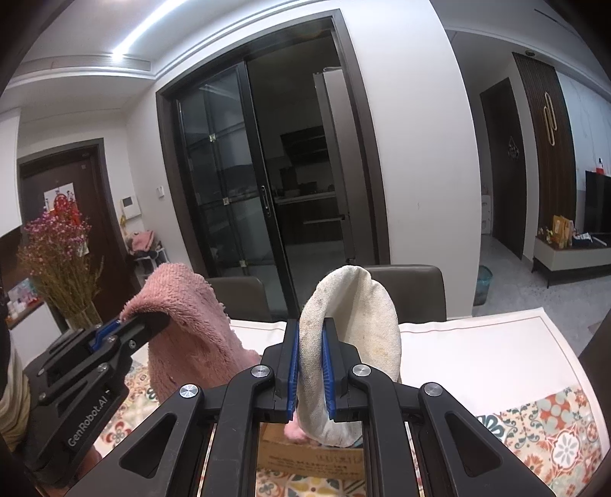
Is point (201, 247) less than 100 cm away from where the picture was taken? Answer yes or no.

No

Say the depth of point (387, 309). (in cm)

Approximately 13.2 cm

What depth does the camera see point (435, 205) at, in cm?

Approximately 115.3 cm

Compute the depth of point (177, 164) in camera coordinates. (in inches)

Approximately 62.3 in

